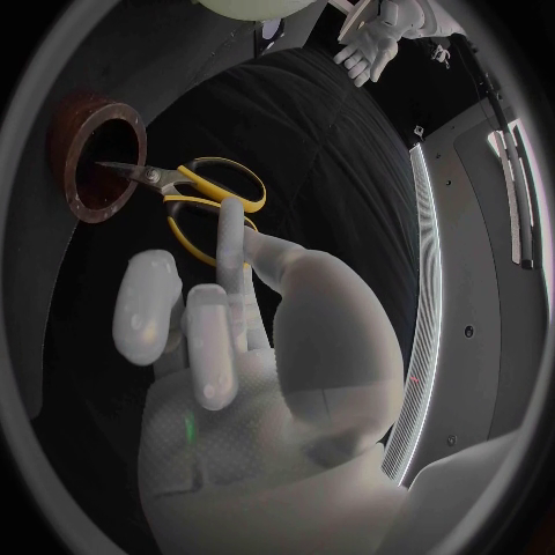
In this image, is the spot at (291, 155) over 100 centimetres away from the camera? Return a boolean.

False

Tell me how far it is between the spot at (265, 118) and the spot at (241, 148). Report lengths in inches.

9.2 inches

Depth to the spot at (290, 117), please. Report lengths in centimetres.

69.1 centimetres

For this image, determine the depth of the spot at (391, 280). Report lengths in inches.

35.5 inches

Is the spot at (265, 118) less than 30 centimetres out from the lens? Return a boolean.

False

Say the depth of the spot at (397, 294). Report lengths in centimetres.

92.2 centimetres

